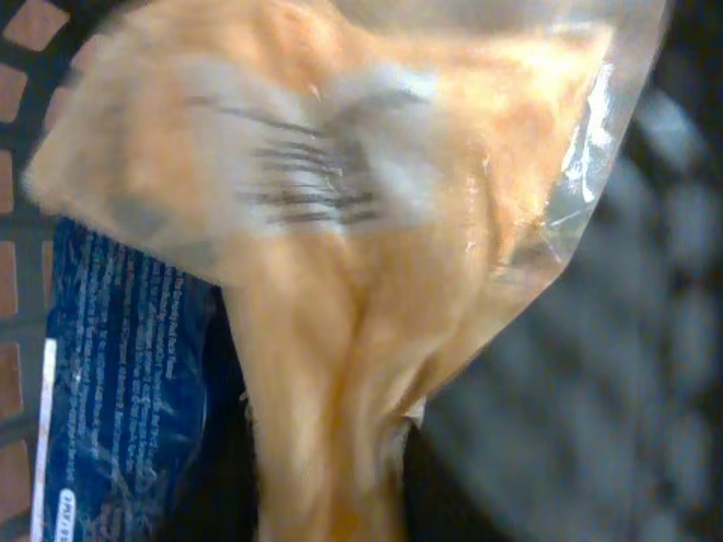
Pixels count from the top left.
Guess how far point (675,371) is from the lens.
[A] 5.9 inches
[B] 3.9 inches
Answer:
[A] 5.9 inches
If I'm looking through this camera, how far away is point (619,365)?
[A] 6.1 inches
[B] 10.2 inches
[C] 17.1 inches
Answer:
[A] 6.1 inches
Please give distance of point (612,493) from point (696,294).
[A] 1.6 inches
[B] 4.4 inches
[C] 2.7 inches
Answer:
[C] 2.7 inches
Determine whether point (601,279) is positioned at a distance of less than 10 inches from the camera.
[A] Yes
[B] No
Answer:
[A] Yes
